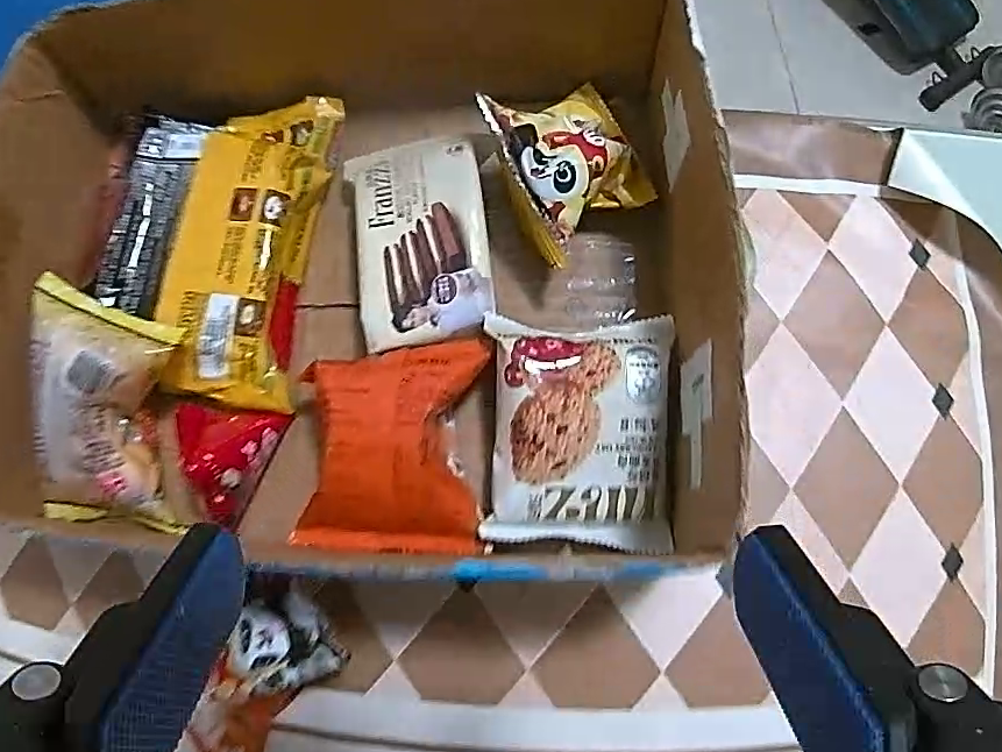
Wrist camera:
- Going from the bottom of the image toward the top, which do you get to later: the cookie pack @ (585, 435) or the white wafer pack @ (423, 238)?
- the white wafer pack
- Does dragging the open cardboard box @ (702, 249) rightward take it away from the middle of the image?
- yes
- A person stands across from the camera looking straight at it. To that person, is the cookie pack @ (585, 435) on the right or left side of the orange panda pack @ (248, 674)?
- left
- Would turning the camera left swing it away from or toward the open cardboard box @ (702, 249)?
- away from
